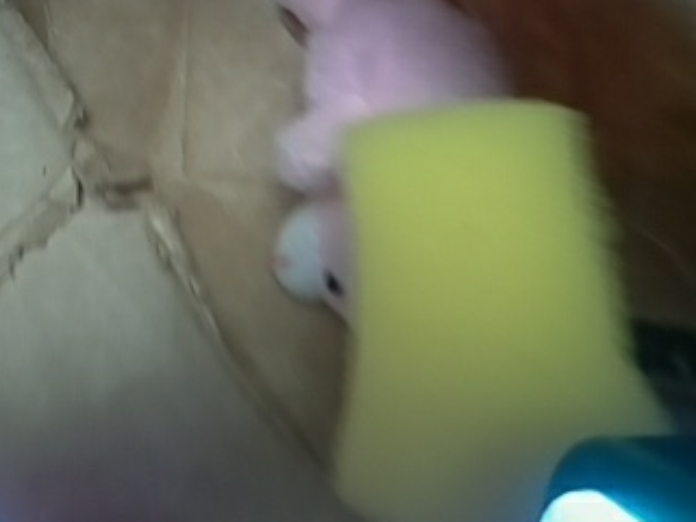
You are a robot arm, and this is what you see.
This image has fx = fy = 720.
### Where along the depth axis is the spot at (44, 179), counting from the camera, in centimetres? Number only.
12.2

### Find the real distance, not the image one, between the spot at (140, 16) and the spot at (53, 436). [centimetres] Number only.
7.8

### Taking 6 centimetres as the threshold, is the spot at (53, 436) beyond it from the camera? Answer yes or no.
yes

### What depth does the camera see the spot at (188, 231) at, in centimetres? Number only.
13.0

